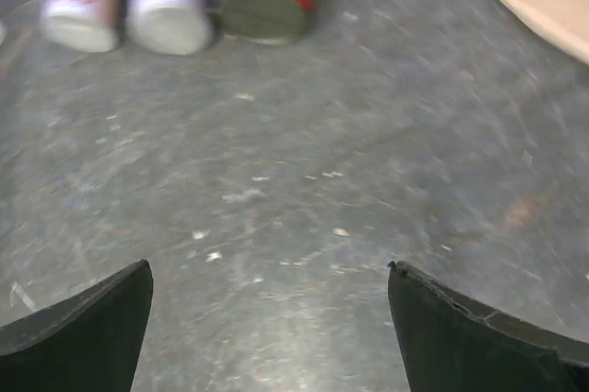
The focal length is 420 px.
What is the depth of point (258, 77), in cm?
36.0
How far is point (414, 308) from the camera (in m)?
0.122
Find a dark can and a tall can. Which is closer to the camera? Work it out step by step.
Dark can: pixel (263, 6), depth ≈ 30.7 cm
Tall can: pixel (168, 19), depth ≈ 34.4 cm
Comparison: 30.7 < 34.4
Closer to the camera: dark can
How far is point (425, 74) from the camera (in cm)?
30.4
